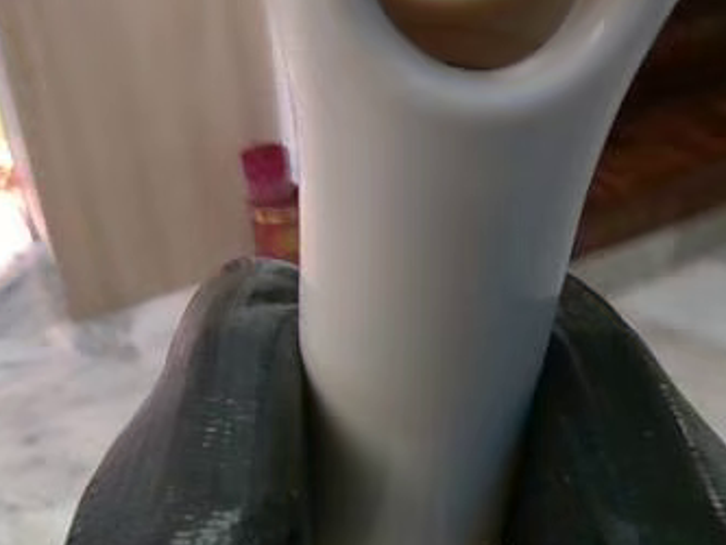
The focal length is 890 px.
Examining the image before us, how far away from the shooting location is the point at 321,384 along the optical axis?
0.072m

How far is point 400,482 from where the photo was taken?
74 millimetres

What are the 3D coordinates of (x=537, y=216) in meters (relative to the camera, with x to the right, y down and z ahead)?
(0.013, -0.004, 0.066)

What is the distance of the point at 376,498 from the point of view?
0.245ft

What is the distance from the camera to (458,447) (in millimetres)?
72

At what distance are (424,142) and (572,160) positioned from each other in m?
0.014

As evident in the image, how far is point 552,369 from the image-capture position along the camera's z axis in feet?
0.267

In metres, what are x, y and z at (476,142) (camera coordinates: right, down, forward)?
(0.008, -0.009, 0.059)

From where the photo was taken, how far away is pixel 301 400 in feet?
0.233

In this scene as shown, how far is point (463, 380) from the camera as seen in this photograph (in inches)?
2.65

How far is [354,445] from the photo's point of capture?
0.073 meters

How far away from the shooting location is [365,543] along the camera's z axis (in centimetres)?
7.8

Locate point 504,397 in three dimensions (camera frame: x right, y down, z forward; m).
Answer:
(0.011, 0.010, 0.070)
